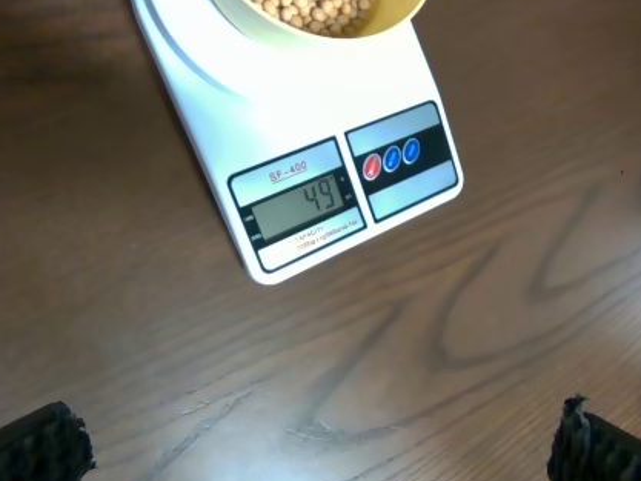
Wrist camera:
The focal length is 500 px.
To center the scale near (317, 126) on the gripper's axis, what sideways and vertical motion is required?
Answer:
Left by 0.4cm; up by 1.9cm.
how far forward along the gripper's pointing direction is the bowl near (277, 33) relative to the finger tips
Answer:
16.4cm.
Gripper needs to face the bowl. What's the shift across and up/down?
Answer:
Left by 2.0cm; up by 6.7cm.
For this frame, decide whether the end effector is aligned with the display near (311, 200) to within 4cm. Reply YES or NO.
Answer:
YES.
How far must the end effector move forward until its tips are level with the display near (311, 200)?
Answer:
19.1cm.
find the forward offset of the scale from the fingertips along the approach axis
Answer:
20.8cm.
